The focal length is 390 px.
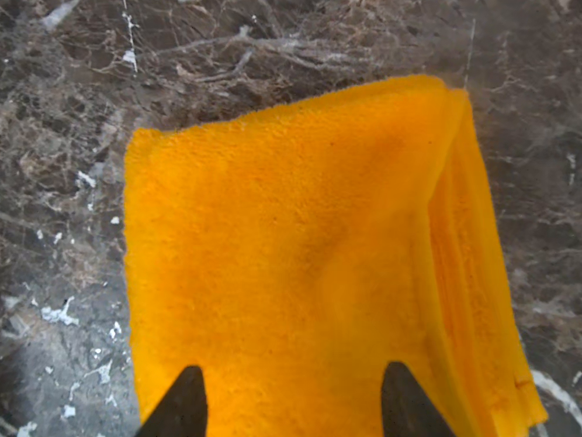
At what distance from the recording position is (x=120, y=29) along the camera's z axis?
15.6cm

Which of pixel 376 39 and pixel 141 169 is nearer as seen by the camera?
pixel 141 169

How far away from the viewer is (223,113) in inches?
6.29

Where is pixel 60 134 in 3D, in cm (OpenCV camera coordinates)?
(-9.6, -3.3, 16.1)

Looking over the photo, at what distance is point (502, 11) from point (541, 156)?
0.06 metres

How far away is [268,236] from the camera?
13.8cm

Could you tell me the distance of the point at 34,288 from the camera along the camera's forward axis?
0.547 feet

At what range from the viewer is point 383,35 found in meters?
0.16

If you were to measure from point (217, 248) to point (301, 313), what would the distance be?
0.116 ft

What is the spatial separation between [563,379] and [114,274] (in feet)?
0.62

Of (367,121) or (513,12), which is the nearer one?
(367,121)

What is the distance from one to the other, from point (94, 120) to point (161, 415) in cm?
12.2

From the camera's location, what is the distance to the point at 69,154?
0.16 metres

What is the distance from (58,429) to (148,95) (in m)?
0.13

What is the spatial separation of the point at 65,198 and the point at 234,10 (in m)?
0.10

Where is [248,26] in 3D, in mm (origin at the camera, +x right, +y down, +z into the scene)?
(-18, -75, 156)

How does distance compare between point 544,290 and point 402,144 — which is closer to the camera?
point 402,144

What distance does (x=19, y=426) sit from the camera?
0.17 m

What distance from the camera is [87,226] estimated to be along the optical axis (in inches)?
6.47

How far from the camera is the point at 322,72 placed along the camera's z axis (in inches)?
6.23

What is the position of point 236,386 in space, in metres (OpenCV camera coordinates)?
(-0.018, 0.051, 0.139)
